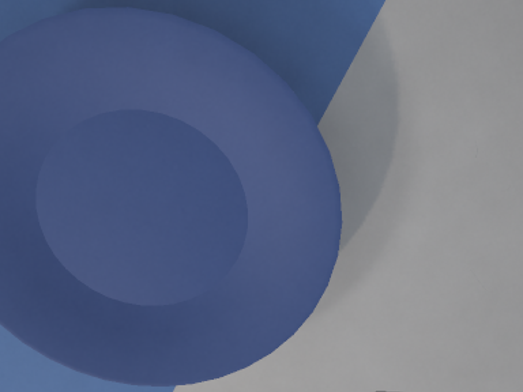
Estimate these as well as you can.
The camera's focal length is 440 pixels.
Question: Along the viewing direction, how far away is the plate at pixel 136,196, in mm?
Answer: 212 mm

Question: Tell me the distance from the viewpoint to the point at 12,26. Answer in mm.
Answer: 185 mm

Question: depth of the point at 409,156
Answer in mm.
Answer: 215 mm

